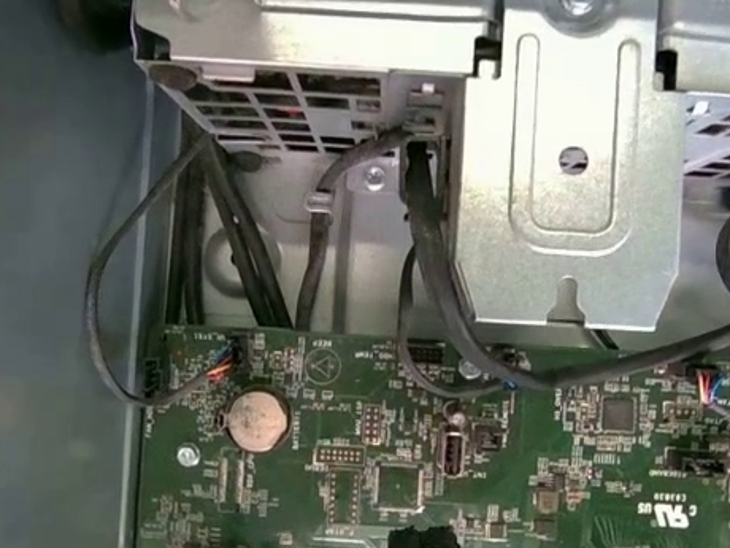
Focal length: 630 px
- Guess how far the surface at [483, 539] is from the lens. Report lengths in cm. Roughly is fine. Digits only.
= 21
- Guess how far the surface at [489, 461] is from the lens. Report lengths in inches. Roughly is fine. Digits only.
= 8
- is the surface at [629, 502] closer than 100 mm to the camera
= nope
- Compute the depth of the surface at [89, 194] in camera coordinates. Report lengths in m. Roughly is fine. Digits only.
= 0.17
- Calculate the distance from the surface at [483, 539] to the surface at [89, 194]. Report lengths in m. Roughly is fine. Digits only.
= 0.17
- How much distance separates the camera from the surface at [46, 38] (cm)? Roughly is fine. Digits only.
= 15
